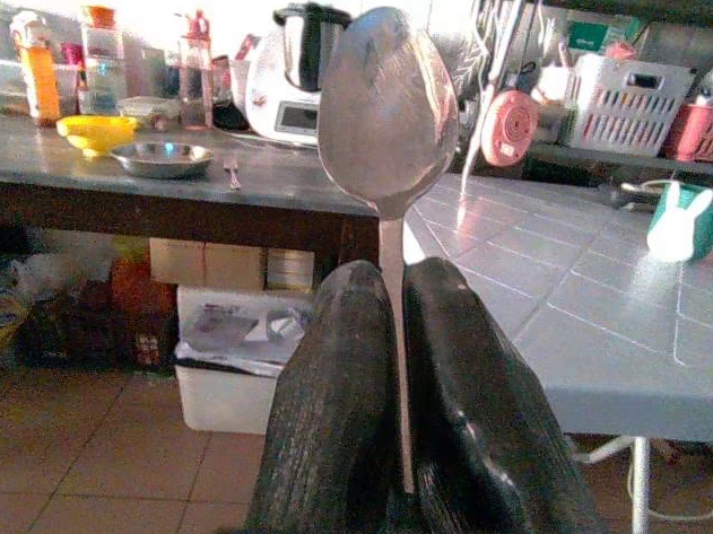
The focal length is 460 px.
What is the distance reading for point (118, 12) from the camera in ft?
3.378

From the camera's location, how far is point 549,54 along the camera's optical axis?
1.169 m

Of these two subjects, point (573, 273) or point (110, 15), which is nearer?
point (573, 273)

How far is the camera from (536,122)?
0.970 m

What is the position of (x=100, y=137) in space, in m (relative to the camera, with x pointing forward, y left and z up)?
(0.775, 0.438, 0.222)

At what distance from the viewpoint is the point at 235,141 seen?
41.47 inches

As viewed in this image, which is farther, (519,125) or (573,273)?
(519,125)

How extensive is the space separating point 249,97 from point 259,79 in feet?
0.189

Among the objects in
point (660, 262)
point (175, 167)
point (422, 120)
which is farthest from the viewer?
point (175, 167)

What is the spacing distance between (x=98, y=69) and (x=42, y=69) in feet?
0.462

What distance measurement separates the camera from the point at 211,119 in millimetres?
1181

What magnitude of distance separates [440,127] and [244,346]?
1071 millimetres

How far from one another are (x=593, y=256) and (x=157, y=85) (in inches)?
46.55

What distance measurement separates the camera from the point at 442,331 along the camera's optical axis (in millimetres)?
70

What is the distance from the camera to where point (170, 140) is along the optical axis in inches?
38.64

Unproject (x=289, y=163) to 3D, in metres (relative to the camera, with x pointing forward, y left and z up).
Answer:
(0.916, 0.135, 0.209)

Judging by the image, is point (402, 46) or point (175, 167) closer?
point (402, 46)

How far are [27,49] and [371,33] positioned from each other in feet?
3.607

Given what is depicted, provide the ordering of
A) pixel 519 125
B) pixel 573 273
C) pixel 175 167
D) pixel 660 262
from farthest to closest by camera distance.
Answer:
pixel 519 125
pixel 175 167
pixel 660 262
pixel 573 273

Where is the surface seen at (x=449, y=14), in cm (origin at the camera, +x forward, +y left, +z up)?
(119.2, -24.4, 66.9)

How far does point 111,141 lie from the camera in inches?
31.09

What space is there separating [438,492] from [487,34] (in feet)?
4.047

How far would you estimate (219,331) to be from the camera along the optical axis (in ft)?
3.822
